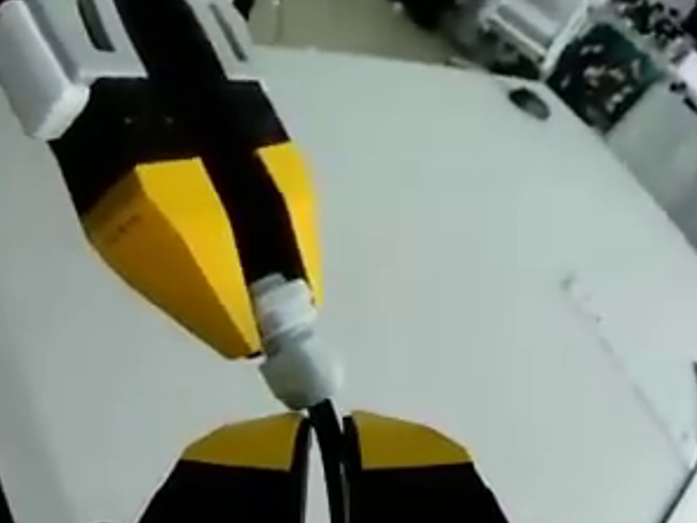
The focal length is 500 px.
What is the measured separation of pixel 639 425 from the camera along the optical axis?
472mm

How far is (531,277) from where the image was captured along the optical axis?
552mm

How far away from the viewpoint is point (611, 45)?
2335 millimetres

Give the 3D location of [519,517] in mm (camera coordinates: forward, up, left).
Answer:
(342, -207, -136)

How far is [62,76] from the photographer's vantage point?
85 millimetres

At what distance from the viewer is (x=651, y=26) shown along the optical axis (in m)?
2.995

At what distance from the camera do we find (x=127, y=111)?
0.094 meters

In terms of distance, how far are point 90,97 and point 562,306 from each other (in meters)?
0.554

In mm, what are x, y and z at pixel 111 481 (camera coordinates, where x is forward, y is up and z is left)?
(239, -130, 128)

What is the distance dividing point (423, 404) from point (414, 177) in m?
0.288

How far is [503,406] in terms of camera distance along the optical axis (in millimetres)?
409

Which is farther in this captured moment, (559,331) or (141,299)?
(559,331)

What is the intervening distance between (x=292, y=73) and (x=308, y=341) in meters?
0.543

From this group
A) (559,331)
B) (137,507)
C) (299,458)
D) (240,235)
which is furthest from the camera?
(559,331)

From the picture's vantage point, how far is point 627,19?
306.6 centimetres

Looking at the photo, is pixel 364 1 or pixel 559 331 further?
pixel 364 1

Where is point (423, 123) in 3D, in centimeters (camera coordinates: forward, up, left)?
(67.3, 19.1, -10.7)

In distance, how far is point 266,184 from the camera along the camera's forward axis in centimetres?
12.7

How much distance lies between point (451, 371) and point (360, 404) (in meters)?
0.097

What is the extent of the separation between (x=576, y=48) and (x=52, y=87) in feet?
9.849

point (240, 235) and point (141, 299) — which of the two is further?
point (141, 299)

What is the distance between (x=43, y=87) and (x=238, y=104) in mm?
56

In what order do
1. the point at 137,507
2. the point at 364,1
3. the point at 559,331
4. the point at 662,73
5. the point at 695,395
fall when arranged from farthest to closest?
the point at 364,1 → the point at 662,73 → the point at 695,395 → the point at 559,331 → the point at 137,507
